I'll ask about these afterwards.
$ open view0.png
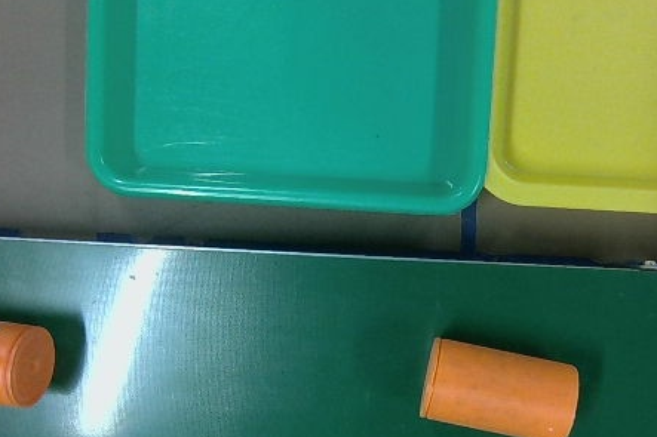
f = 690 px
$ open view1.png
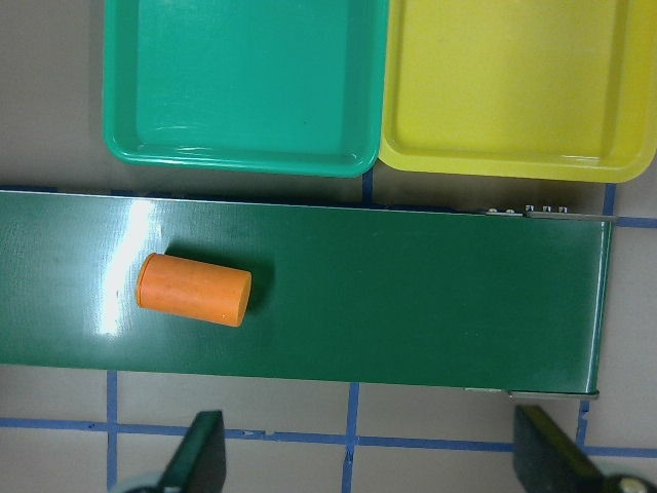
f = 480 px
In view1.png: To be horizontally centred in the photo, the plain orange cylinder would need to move right.
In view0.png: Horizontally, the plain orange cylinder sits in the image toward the right.
